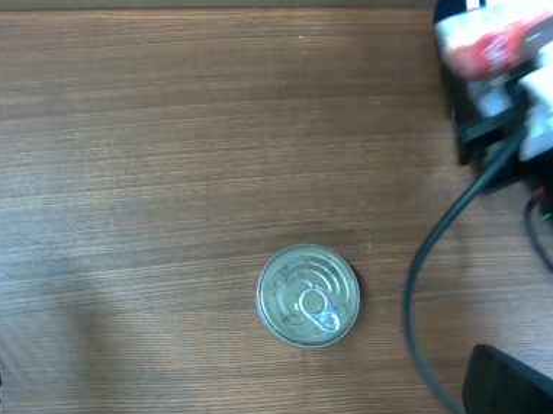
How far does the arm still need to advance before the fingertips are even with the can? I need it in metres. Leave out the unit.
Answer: 0.216
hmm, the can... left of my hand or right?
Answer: right
